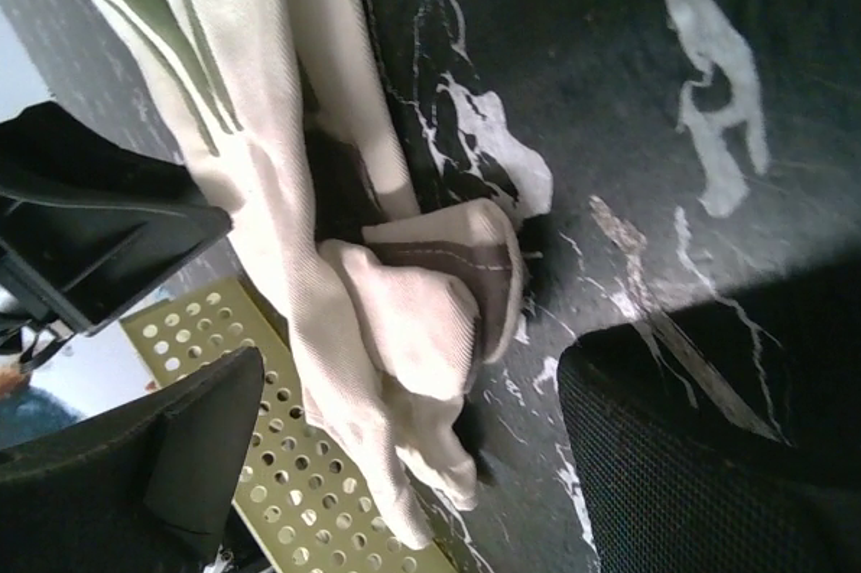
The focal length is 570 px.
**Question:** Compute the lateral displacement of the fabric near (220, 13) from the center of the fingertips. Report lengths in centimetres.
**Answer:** 4.9 cm to the left

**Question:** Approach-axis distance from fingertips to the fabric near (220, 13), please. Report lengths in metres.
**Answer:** 0.064 m

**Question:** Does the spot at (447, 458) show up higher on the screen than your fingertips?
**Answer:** no

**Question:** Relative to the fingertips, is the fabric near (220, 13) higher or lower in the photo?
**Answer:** higher

